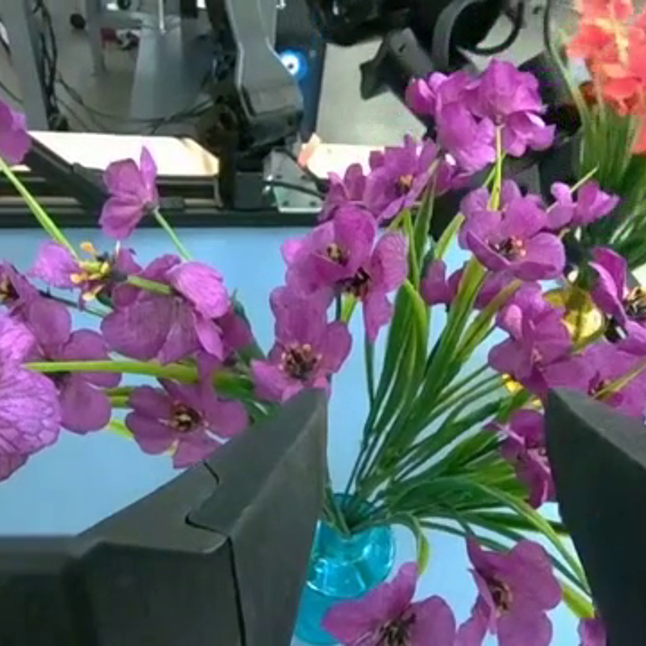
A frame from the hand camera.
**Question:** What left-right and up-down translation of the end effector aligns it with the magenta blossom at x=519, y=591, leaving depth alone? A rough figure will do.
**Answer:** 3 cm to the right, 8 cm down

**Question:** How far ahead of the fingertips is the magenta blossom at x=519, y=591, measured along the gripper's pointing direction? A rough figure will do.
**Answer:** 3 cm

